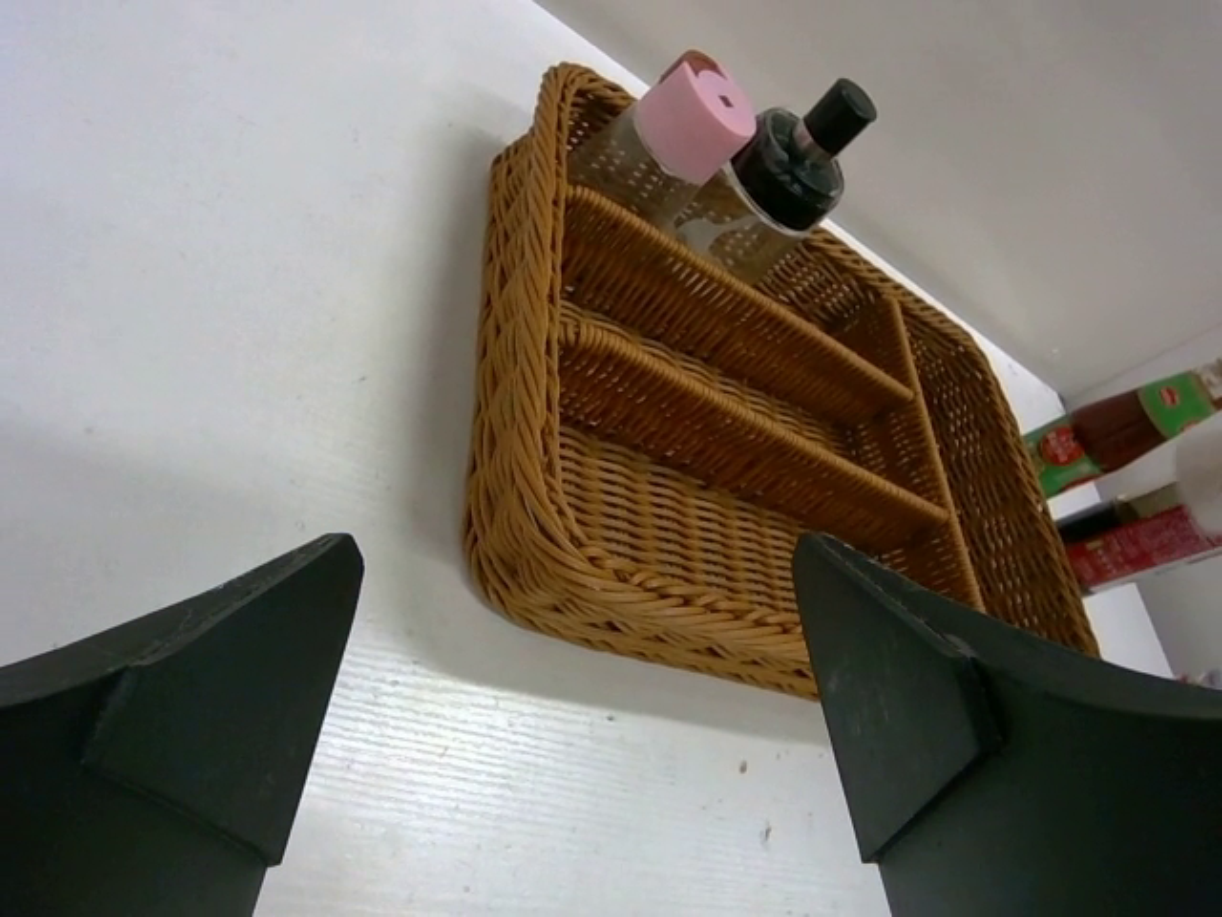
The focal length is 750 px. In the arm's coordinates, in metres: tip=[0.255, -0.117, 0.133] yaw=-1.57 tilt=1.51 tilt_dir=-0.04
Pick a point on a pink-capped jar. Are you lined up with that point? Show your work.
Pink-capped jar: at (673, 142)
Spot straight below the gripper: (347, 706)
Gap right in the picture ≈ 0.060 m
Gap up in the picture ≈ 0.234 m
Picture right, in the arm's axes = (cos(yaw), sin(yaw)) = (cos(-1.57), sin(-1.57)) = (0.001, -1.000)
Picture up, in the arm's axes = (-sin(yaw), cos(yaw)) = (1.000, 0.001)
Move = gap right * picture right + gap up * picture up = 0.060 * (0.001, -1.000) + 0.234 * (1.000, 0.001) = (0.234, -0.060) m
New position = tip + move = (0.255, -0.117) + (0.234, -0.060) = (0.489, -0.177) m
Length of the move = sqrt(0.234^2 + (-0.060)^2) = 0.242 m
Lined up (within 0.02 m)? 0.242 >= 0.02, so no
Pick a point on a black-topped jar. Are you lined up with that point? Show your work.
Black-topped jar: at (749, 218)
Spot straight below the gripper: (347, 706)
Gap right in the picture ≈ 0.116 m
Gap up in the picture ≈ 0.234 m
Picture right, in the arm's axes = (cos(yaw), sin(yaw)) = (cos(-1.57), sin(-1.57)) = (0.001, -1.000)
Picture up, in the arm's axes = (-sin(yaw), cos(yaw)) = (1.000, 0.001)
Move = gap right * picture right + gap up * picture up = 0.116 * (0.001, -1.000) + 0.234 * (1.000, 0.001) = (0.234, -0.116) m
New position = tip + move = (0.255, -0.117) + (0.234, -0.116) = (0.489, -0.233) m
Length of the move = sqrt(0.234^2 + (-0.116)^2) = 0.261 m
Lined up (within 0.02 m)? 0.261 >= 0.02, so no
